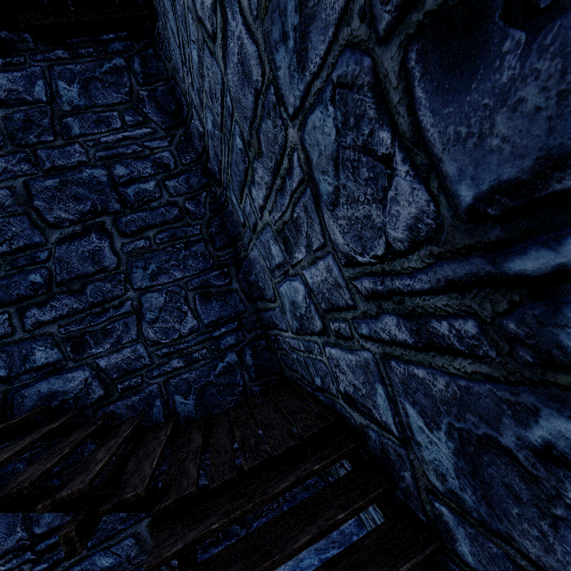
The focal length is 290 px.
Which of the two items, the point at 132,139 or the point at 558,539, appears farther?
the point at 132,139

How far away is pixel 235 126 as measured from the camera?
2.61m

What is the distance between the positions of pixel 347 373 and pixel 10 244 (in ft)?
15.7

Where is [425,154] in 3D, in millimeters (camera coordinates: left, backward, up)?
(-437, -894, 409)

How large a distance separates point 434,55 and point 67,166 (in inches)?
203

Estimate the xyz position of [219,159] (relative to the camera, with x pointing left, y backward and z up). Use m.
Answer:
(0.88, -3.76, 1.66)

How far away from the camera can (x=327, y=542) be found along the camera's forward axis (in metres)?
3.43

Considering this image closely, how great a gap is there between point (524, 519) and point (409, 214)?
3.91ft

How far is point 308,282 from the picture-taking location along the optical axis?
2270 millimetres

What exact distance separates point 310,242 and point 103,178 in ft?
13.1

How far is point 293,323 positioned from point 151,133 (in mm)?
3914

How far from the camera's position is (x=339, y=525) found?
1.89m

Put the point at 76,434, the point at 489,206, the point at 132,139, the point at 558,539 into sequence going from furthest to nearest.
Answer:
the point at 132,139
the point at 76,434
the point at 558,539
the point at 489,206

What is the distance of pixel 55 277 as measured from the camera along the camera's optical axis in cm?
402

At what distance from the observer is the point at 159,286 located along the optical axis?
432 cm

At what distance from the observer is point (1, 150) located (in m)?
4.06

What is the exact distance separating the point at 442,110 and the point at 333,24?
23.9 inches

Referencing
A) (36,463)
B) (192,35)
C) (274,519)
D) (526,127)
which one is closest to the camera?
(526,127)

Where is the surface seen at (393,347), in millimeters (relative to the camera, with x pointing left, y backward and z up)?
(-550, -1448, -315)

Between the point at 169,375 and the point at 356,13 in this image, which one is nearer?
the point at 356,13

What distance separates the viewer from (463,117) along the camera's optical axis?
0.75 metres

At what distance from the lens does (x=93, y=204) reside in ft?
13.9

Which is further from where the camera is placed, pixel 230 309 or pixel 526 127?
pixel 230 309
